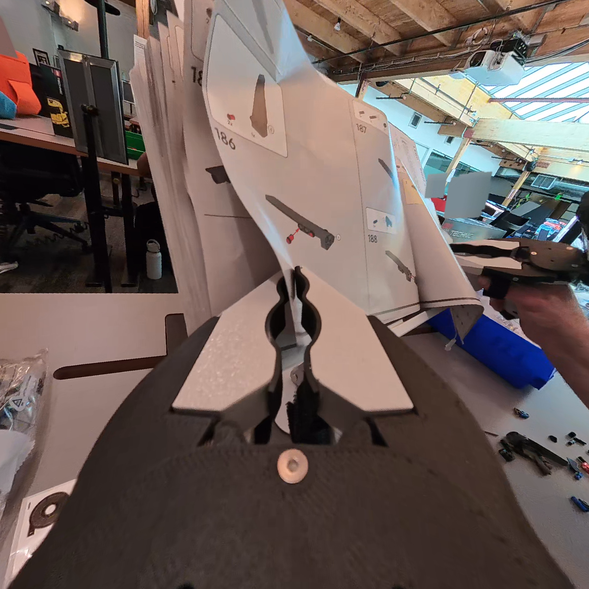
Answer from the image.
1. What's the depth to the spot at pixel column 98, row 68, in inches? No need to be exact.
33
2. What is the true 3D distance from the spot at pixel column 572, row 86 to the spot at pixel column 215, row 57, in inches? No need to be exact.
304
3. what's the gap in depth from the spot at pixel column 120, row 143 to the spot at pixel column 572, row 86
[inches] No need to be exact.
142
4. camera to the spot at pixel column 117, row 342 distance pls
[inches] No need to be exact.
14
